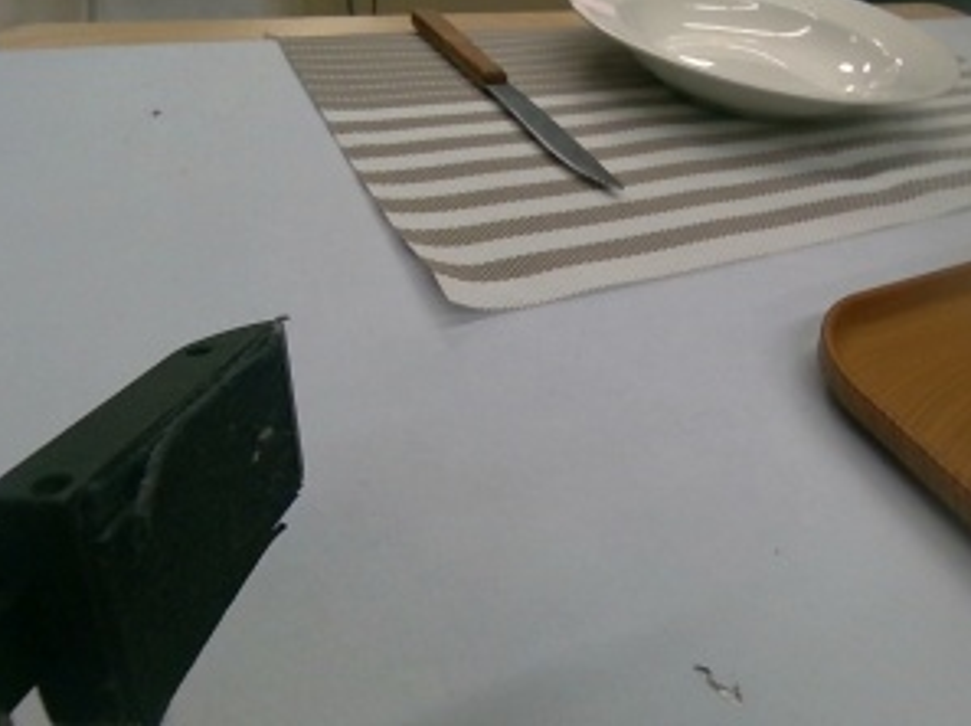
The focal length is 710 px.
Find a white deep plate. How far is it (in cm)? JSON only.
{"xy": [776, 47], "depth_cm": 43.1}
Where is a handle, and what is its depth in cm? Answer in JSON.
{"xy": [439, 31], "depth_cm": 38.4}
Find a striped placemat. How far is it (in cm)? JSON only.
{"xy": [743, 188], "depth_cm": 30.4}
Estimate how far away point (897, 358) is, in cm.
22.0
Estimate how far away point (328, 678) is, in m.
0.13
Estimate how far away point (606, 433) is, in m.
0.19
